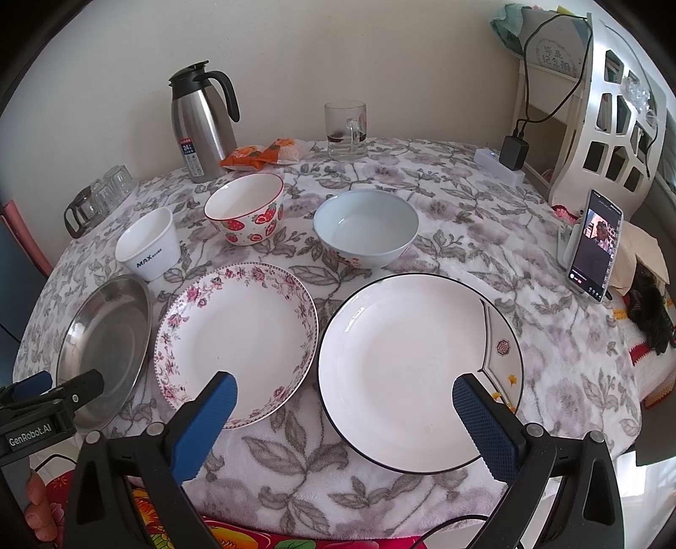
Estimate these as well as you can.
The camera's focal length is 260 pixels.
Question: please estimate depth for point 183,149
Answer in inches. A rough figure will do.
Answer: 16 inches

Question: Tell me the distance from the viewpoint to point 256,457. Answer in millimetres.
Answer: 183 millimetres

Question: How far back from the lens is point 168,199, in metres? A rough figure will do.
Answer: 0.46 metres

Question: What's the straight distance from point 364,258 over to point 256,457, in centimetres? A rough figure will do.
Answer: 21 centimetres

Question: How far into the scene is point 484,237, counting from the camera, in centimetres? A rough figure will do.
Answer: 32 centimetres

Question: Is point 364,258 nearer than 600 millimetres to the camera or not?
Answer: Yes

